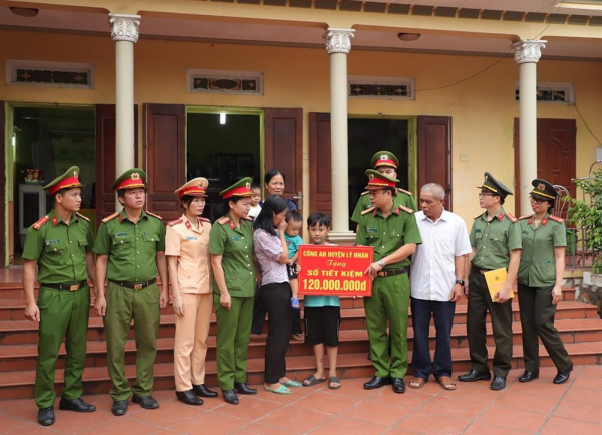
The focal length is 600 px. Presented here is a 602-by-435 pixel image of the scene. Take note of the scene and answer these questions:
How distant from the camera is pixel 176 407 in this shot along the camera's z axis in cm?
450

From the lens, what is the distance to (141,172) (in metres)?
4.52

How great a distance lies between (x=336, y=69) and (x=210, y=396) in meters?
4.78

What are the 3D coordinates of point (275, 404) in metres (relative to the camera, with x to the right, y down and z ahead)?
(-0.20, 1.43, 4.59)

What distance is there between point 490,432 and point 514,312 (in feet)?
9.23

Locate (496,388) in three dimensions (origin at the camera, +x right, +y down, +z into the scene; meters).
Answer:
(1.62, 1.41, 4.95)

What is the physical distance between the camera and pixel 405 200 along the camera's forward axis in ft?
17.8

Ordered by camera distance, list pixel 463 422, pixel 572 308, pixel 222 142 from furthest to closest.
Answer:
1. pixel 222 142
2. pixel 572 308
3. pixel 463 422

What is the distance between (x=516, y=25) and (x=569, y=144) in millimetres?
2851

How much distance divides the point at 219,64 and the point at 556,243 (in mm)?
5853

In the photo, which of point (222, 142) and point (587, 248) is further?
point (222, 142)

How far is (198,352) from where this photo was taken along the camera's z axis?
468 centimetres

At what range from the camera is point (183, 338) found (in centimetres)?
456

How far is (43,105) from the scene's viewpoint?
28.1 ft

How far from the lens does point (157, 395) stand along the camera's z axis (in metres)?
4.80

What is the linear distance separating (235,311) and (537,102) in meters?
7.70

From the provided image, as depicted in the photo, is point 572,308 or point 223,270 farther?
point 572,308

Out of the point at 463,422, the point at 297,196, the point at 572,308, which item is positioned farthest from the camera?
the point at 297,196

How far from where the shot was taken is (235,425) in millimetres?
4148

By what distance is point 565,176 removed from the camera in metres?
10.2

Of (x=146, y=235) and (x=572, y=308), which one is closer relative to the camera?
(x=146, y=235)

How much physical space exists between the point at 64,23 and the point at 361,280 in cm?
592

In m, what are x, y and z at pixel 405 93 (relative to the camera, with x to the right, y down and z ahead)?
(1.73, -2.04, 9.88)
